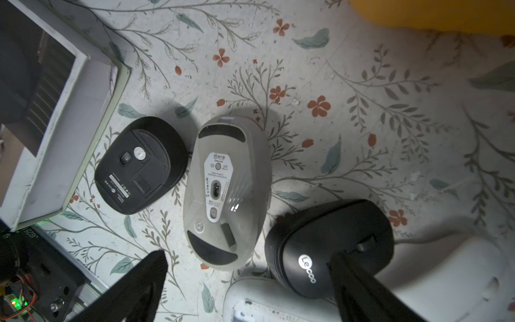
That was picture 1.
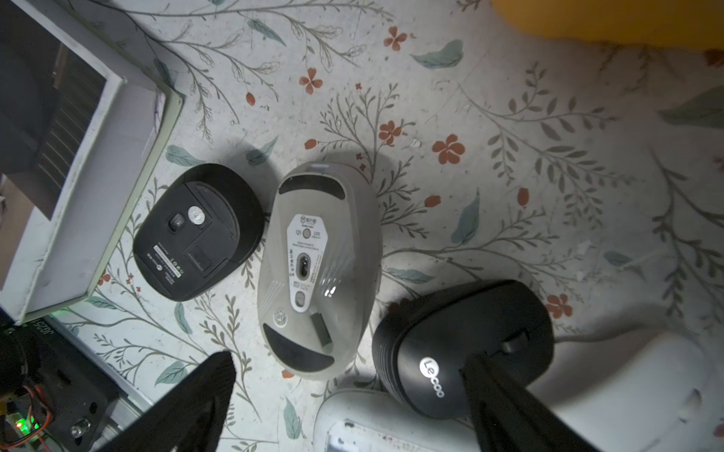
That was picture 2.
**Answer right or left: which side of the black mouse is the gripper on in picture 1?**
left

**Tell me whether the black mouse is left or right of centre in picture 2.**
right

